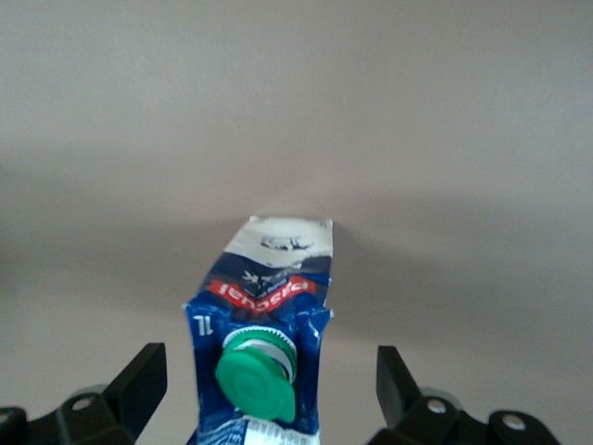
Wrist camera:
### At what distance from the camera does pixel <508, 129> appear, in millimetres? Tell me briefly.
The camera is separated from pixel <508, 129> by 291 mm.

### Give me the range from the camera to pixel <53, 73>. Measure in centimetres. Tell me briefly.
The depth of pixel <53, 73> is 30.2 cm.

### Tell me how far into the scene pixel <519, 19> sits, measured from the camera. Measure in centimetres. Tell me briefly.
Along the camera's viewing axis, pixel <519, 19> is 27.1 cm out.

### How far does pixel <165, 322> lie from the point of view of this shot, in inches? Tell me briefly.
The camera is separated from pixel <165, 322> by 14.0 in.

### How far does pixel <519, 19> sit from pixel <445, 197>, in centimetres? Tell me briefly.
A string stretched from pixel <445, 197> to pixel <519, 19> would measure 14.4 cm.

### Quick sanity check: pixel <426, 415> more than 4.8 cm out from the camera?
Yes

